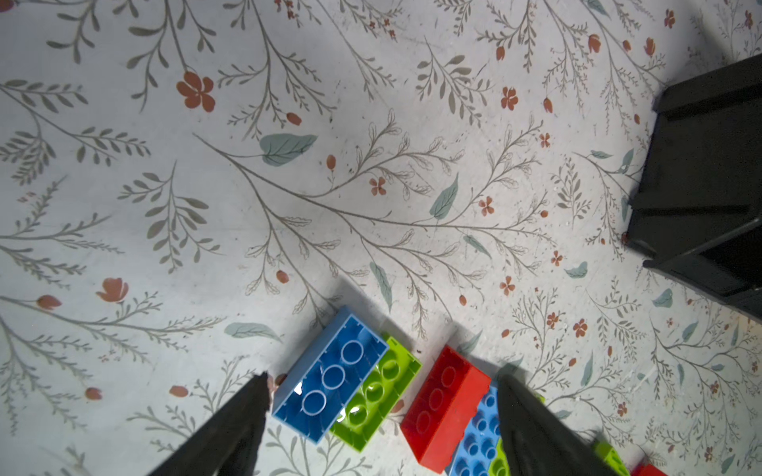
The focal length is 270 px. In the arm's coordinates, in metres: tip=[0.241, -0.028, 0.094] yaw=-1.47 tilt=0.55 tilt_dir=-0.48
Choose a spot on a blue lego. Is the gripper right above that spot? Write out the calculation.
Blue lego: at (331, 369)
Spot straight below the gripper: (345, 328)
Error right in the picture ≈ -0.007 m
Error up in the picture ≈ -0.021 m
Picture right, in the arm's axes = (cos(yaw), sin(yaw)) = (cos(-1.47), sin(-1.47)) = (0.101, -0.995)
Picture up, in the arm's axes = (-sin(yaw), cos(yaw)) = (0.995, 0.101)
Move = error right * picture right + error up * picture up = -0.007 * (0.101, -0.995) + (-0.021) * (0.995, 0.101) = (-0.022, 0.005) m
Goal = tip + move = (0.241, -0.028) + (-0.022, 0.005) = (0.219, -0.023) m
Distance to move = sqrt((-0.022)^2 + 0.005^2) = 0.023 m
Lined up (within 0.02 m)? 0.023 >= 0.02, so no
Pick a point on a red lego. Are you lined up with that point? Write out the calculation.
Red lego: at (443, 409)
Spot straight below the gripper: (345, 328)
Error right in the picture ≈ 0.060 m
Error up in the picture ≈ -0.051 m
Picture right, in the arm's axes = (cos(yaw), sin(yaw)) = (cos(-1.47), sin(-1.47)) = (0.101, -0.995)
Picture up, in the arm's axes = (-sin(yaw), cos(yaw)) = (0.995, 0.101)
Move = error right * picture right + error up * picture up = 0.060 * (0.101, -0.995) + (-0.051) * (0.995, 0.101) = (-0.045, -0.065) m
Goal = tip + move = (0.241, -0.028) + (-0.045, -0.065) = (0.196, -0.093) m
Distance to move = sqrt((-0.045)^2 + (-0.065)^2) = 0.079 m
Lined up (within 0.02 m)? 0.079 >= 0.02, so no
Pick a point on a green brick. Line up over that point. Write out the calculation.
Green brick: at (374, 400)
Spot straight below the gripper: (345, 328)
Error right in the picture ≈ 0.019 m
Error up in the picture ≈ -0.047 m
Picture right, in the arm's axes = (cos(yaw), sin(yaw)) = (cos(-1.47), sin(-1.47)) = (0.101, -0.995)
Picture up, in the arm's axes = (-sin(yaw), cos(yaw)) = (0.995, 0.101)
Move = error right * picture right + error up * picture up = 0.019 * (0.101, -0.995) + (-0.047) * (0.995, 0.101) = (-0.045, -0.024) m
Goal = tip + move = (0.241, -0.028) + (-0.045, -0.024) = (0.196, -0.052) m
Distance to move = sqrt((-0.045)^2 + (-0.024)^2) = 0.051 m
Already lined up (within 0.02 m)? 0.051 >= 0.02, so no
